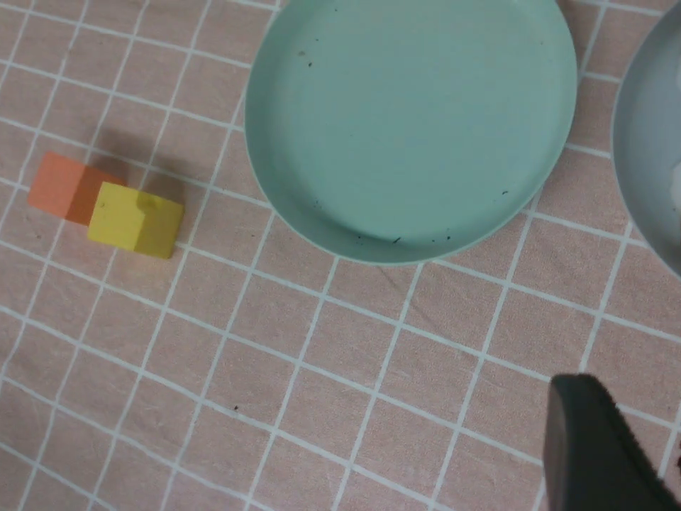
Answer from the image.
Input: From the camera's point of view, how much farther is the spot at (x=26, y=128) than the spot at (x=219, y=484)?
Output: 3.9 inches
Input: distance camera the spot at (x=239, y=428)
Output: 14.7 inches
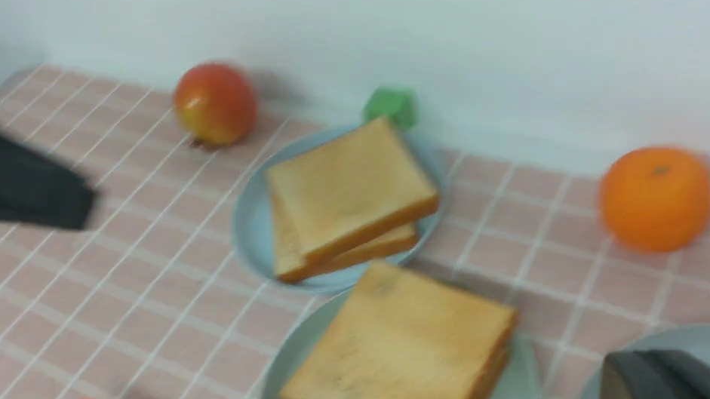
Input: From the camera's point of view, how much farther is the spot at (x=267, y=111) than the spot at (x=388, y=182)?
Output: 7.1 inches
Input: distance camera the spot at (x=591, y=285)
Output: 19.2 inches
